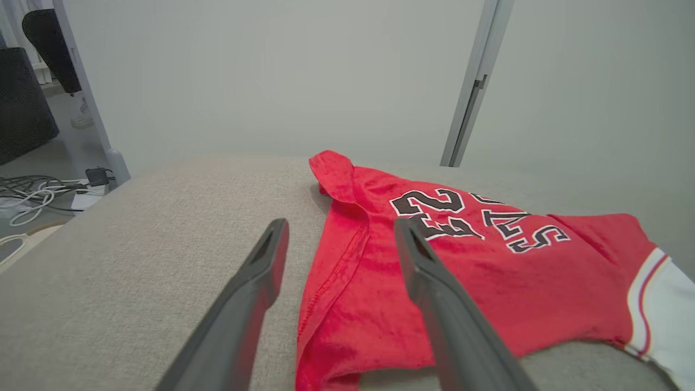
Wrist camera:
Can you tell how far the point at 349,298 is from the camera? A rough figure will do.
0.19 m
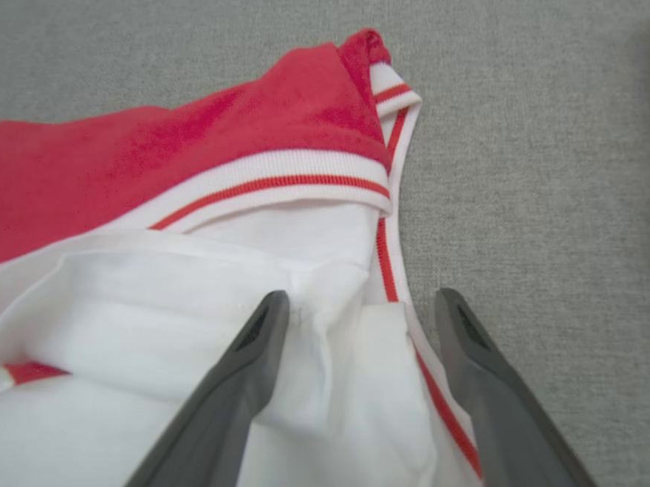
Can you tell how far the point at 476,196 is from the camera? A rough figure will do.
0.13 m
